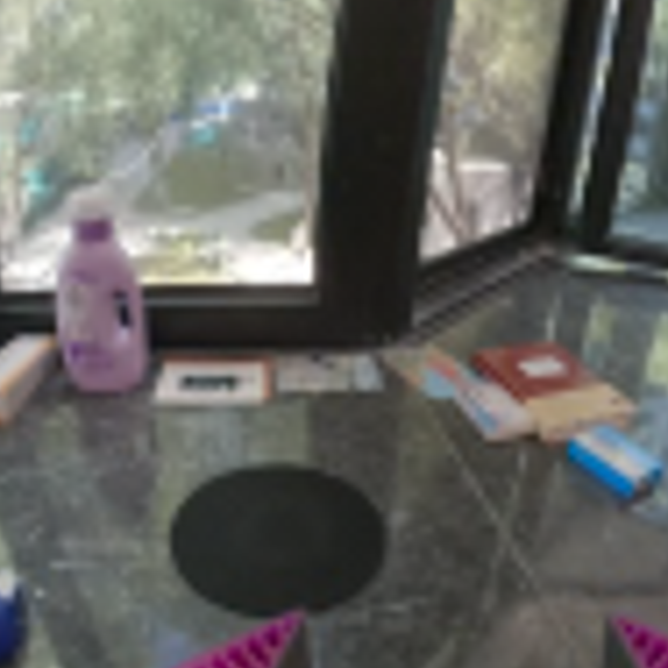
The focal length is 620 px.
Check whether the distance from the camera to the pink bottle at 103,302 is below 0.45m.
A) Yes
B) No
B
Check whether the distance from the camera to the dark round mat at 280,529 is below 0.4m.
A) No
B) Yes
A
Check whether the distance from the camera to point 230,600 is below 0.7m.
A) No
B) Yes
B
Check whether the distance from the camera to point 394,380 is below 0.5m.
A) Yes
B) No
B
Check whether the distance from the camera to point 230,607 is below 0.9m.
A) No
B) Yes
B
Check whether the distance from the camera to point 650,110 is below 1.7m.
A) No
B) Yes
B
